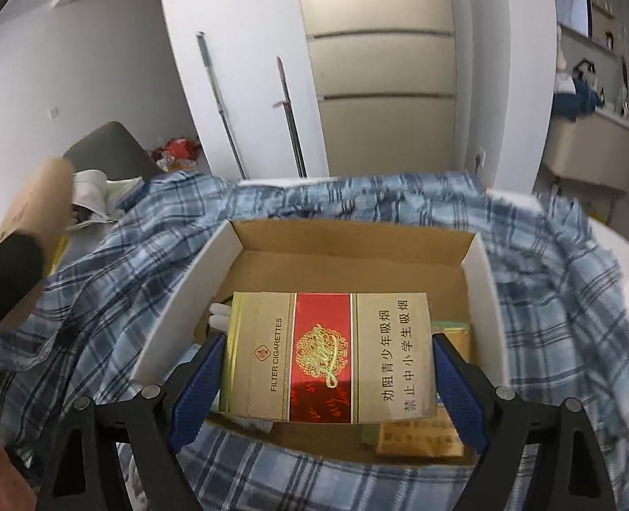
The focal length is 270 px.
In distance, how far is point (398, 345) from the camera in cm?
10.0

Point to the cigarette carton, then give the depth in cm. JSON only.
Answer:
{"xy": [326, 356], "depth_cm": 10.0}

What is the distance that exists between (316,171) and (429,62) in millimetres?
1031

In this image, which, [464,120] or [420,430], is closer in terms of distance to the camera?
[420,430]

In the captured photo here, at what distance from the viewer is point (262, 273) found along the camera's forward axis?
10.21 inches

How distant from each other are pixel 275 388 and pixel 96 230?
0.44m

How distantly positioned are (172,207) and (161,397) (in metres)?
0.34

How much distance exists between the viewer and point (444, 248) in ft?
0.73

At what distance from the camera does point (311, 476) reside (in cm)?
13.0

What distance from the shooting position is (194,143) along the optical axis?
8.999 ft

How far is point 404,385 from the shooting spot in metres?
0.09

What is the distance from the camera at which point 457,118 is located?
1.24 metres

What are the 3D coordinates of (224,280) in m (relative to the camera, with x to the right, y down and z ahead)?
(-0.089, 0.025, 0.260)

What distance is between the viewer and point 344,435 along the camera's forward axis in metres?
0.15

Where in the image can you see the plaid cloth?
[562,302]

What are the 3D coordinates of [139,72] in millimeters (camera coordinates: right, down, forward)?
(-1915, -1984, 2001)

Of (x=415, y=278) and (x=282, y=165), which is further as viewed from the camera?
(x=282, y=165)

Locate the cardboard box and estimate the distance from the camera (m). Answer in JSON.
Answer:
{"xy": [481, 270], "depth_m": 0.184}
